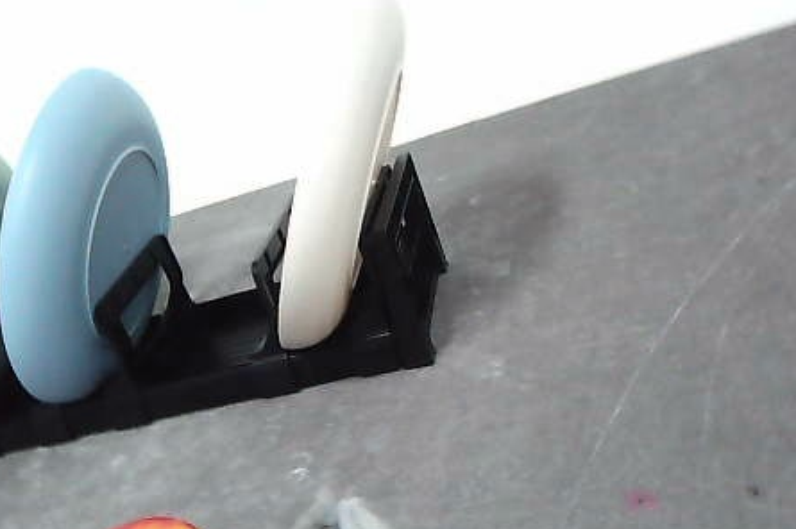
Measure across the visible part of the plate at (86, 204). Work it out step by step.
Actual size ~ 17.6 cm
Opposite edges: (23, 384), (131, 89)
Size in pixels = sqrt((131 - 23)**2 + (384 - 89)**2) = 314 px
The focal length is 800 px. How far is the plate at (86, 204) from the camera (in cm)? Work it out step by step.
Depth = focal length * actual size / size in pixels = 800 * 17.6 / 314 = 44.8 cm
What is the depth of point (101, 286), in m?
0.46
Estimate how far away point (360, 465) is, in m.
0.38
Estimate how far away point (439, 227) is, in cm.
57.3
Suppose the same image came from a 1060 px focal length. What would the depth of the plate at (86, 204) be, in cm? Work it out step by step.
Depth = focal length * actual size / size in pixels = 1060 * 17.6 / 314 = 59.4 cm
